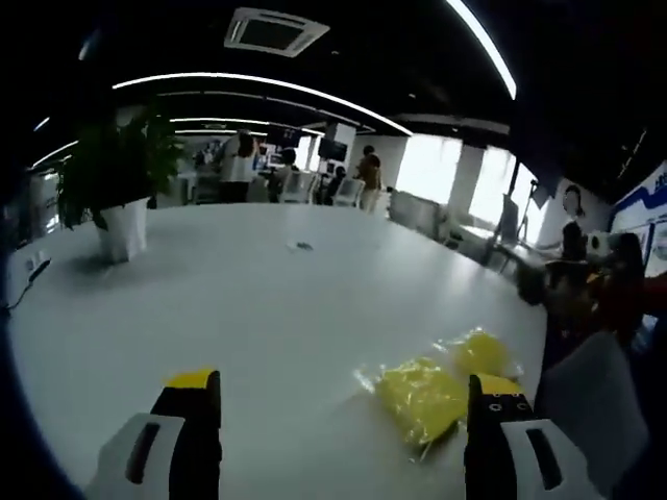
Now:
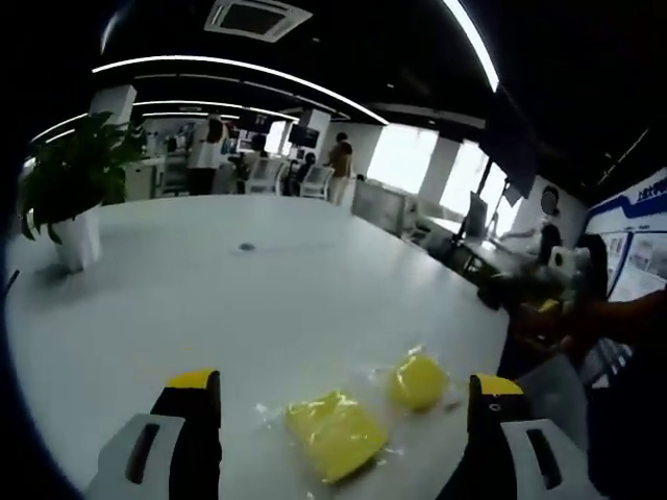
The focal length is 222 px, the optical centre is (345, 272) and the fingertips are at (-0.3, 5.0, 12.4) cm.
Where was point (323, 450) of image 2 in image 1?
[421, 409]
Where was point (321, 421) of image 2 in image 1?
[413, 385]
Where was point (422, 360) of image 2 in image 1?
[487, 337]
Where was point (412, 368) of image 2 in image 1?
[479, 343]
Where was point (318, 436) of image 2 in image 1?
[413, 398]
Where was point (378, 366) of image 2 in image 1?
[446, 343]
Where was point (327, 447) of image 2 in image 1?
[424, 407]
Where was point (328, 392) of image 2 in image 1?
[411, 361]
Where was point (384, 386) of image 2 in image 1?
[455, 360]
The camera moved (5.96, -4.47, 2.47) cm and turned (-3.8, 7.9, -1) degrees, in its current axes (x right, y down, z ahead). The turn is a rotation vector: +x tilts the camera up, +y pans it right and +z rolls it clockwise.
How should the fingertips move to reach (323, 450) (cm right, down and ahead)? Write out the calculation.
In image 1: (421, 409)
Lens distortion: too large to triangulate
Depth by eye: about 14.5 cm
Right of the camera: about -1.9 cm
Down from the camera: about 15.4 cm
Offset = (right, down, depth) - fingertips = (-1.9, 15.4, 14.5) - (-0.3, 5.0, 12.4) = (-1.6, 10.4, 2.1) cm
Is that point where the fingertips would close? no
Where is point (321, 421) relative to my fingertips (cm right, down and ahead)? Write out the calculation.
In image 1: (413, 385)
Lens distortion: too large to triangulate
Depth by eye: about 17.2 cm
Right of the camera: about -2.2 cm
Down from the camera: about 13.9 cm
Offset = (right, down, depth) - fingertips = (-2.2, 13.9, 17.2) - (-0.3, 5.0, 12.4) = (-1.9, 8.9, 4.8) cm
Is that point where the fingertips would close? no
